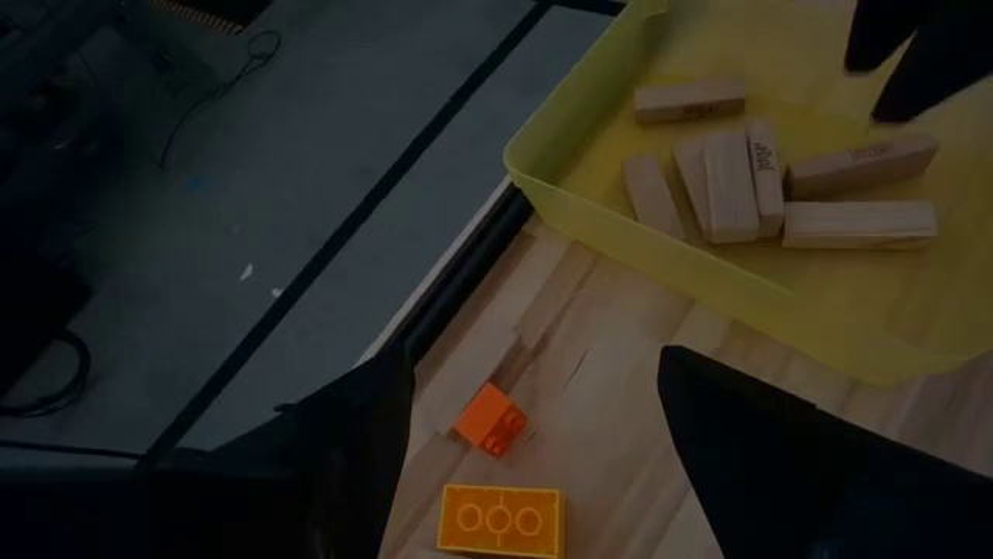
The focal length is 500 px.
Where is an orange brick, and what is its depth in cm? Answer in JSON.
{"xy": [491, 424], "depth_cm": 27.6}
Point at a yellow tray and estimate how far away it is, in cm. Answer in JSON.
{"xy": [880, 311], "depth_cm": 27.1}
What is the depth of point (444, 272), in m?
0.35
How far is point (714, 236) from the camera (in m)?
0.30
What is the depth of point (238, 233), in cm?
179.7
